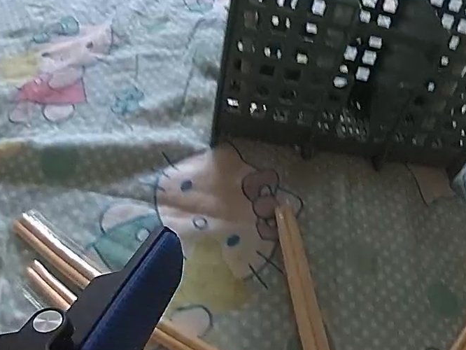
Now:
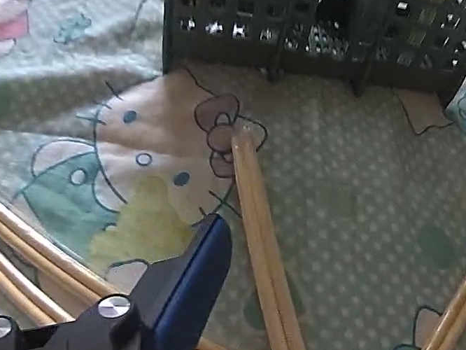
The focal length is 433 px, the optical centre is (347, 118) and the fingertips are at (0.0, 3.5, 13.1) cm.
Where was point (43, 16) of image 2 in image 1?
[98, 85]
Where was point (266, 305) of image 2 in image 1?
[306, 344]
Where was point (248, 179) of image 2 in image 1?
[290, 242]
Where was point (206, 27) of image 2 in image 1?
[250, 111]
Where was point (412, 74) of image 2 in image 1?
[424, 153]
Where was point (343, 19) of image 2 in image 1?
[365, 101]
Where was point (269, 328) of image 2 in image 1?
out of view
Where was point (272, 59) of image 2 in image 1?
[306, 140]
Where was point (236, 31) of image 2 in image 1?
[277, 115]
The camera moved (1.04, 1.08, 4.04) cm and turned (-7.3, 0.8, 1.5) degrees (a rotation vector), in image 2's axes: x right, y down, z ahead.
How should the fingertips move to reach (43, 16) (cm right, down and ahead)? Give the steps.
In image 1: (98, 85)
Lens distortion: too large to triangulate
Depth: about 20.2 cm
Right of the camera: about -17.7 cm
Down from the camera: about -5.9 cm
Offset = (right, down, depth) - fingertips = (-17.7, -5.9, 20.2) - (0.0, 3.5, 13.1) = (-17.7, -9.4, 7.1) cm
Between the fingers? no
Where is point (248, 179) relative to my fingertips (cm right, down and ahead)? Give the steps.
In image 1: (290, 242)
Lens distortion: small
Corrected for the turn = (290, 242) rotated by (7.3, -0.8, -1.5) degrees = (288, 186)
Parallax in x = 288 - 248 = 40 px
Pixels from centre = 288 - 347 = -59 px
Depth = (focal length * move right - pixels from centre * move ahead) / parallax = (433 * 1.04 - (-59) * 4.04) / 40 = (450.32 - (-238.36)) / 40 = 688.68 / 40 = 17.2 cm
Right of the camera = (x - centre x) * depth / focal length = (248 - 347) * 17.2 / 433 = -3.9 cm
Down from the camera = (y - centre y) * depth / focal length = (179 - 118) * 17.2 / 433 = 2.4 cm
Offset = (right, down, depth) - fingertips = (-3.9, 2.4, 17.2) - (0.0, 3.5, 13.1) = (-3.9, -1.1, 4.1) cm
Between the fingers? no
